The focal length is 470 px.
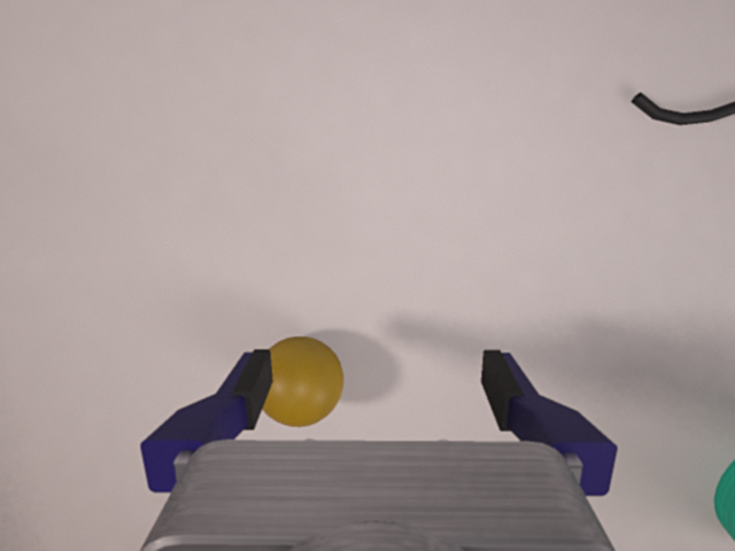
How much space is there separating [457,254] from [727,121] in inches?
4.91

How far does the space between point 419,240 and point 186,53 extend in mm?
129

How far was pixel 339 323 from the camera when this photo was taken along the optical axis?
0.238 metres

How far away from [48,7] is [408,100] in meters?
0.154

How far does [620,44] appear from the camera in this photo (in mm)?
189

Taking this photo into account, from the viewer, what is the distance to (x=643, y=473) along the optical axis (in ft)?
0.858

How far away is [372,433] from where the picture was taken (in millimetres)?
260

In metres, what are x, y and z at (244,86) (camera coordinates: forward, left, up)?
(0.201, 0.053, 0.081)

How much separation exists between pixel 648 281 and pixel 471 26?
14.2 cm

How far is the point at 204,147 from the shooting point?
0.692ft

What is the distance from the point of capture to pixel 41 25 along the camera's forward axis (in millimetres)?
197

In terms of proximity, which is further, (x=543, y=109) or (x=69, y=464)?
(x=69, y=464)

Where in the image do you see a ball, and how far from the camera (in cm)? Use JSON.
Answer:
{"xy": [303, 381], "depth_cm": 20.5}

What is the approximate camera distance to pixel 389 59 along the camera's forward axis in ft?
0.640

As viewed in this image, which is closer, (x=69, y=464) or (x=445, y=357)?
(x=445, y=357)

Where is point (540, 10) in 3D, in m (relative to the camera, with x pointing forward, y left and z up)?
(0.187, -0.069, 0.105)

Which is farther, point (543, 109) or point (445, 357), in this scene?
point (445, 357)

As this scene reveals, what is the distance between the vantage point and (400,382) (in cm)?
24.8
